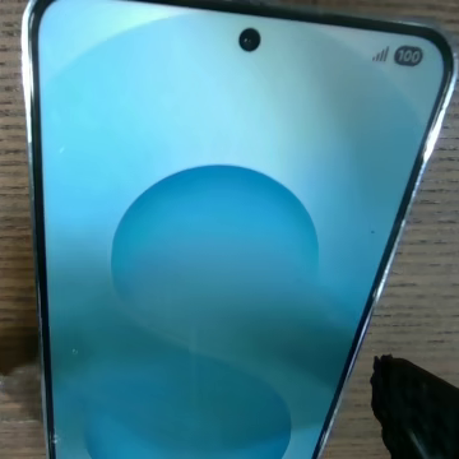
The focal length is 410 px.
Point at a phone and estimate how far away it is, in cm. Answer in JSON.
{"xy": [235, 119], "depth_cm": 7.2}
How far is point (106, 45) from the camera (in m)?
0.066
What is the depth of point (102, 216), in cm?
7.8
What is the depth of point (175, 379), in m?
0.094
